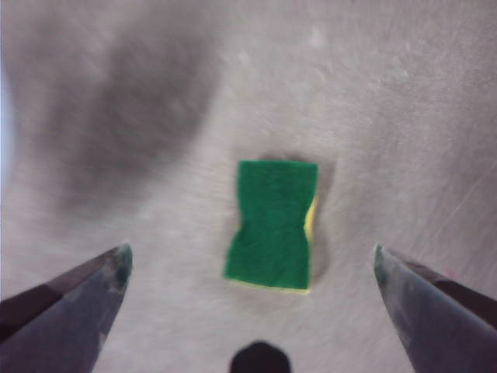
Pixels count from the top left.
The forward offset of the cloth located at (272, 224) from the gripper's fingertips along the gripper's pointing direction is 13 centimeters.
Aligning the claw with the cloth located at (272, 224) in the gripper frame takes 1 centimeter right and 6 centimeters down.
